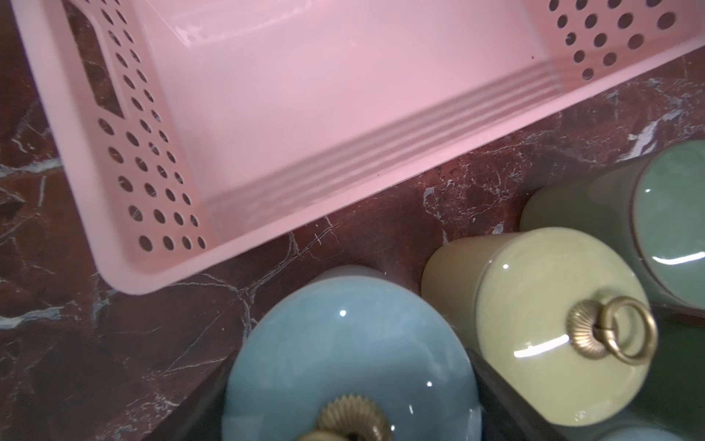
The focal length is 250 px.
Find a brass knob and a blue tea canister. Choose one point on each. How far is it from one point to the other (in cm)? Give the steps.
Brass knob: at (348, 415), depth ≈ 6.4 cm
Blue tea canister: at (343, 343), depth ≈ 7.2 cm
Difference across the image ≈ 1.4 cm
Depth difference = 7.2 − 6.4 = 0.8 cm
Distance = √(difference across the image² + depth difference²) = √(1.4² + 0.8²) = 1.6 cm
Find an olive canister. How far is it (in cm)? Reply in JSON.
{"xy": [552, 324], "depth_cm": 10.4}
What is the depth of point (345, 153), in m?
0.199
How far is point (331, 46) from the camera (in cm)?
20.6
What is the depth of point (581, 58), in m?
0.197
